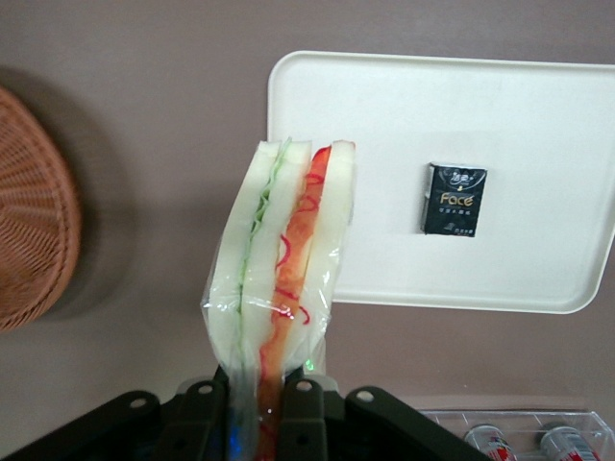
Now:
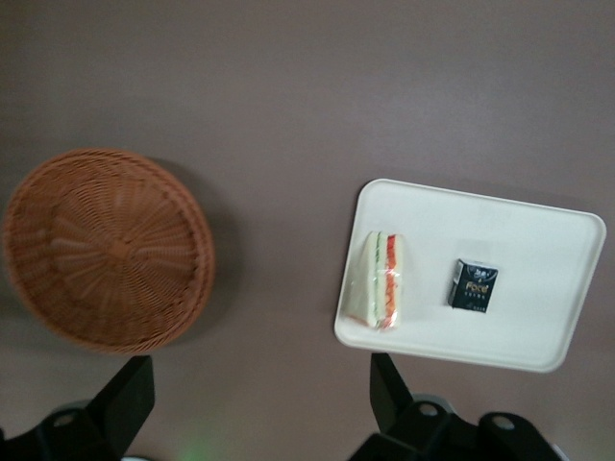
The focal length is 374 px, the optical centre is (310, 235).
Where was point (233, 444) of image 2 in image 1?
hidden
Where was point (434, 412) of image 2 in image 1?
on the gripper
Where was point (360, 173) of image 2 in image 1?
[270, 46]
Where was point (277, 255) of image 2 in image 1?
[174, 185]
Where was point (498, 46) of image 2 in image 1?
out of view
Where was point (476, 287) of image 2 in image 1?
[455, 200]
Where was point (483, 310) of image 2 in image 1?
[471, 233]
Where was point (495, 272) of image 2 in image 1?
[482, 173]
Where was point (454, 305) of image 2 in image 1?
[427, 231]
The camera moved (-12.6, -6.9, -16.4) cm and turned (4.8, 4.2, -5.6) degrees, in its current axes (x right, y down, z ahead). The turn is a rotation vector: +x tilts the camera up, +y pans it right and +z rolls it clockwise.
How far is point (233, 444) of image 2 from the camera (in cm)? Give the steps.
Same point in image 1: hidden, so can't triangulate
Estimated depth: about 64.0 cm
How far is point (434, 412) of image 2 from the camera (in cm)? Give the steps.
Same point in image 1: it moves with the camera, so can't triangulate
Estimated depth: about 10.3 cm
